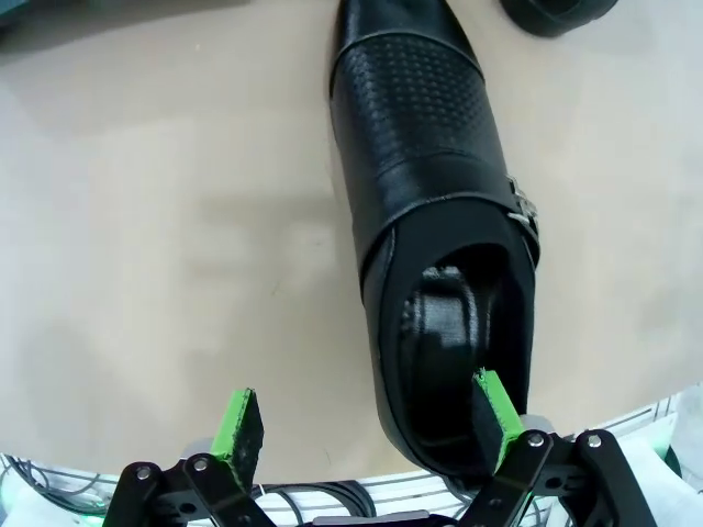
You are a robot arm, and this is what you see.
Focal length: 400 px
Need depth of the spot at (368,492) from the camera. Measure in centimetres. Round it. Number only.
41
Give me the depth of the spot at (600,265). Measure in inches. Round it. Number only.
9
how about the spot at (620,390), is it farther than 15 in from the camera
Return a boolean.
false
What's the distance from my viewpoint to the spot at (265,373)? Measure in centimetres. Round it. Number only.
23
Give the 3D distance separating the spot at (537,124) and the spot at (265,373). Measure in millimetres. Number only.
226
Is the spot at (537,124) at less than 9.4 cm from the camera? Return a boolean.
false
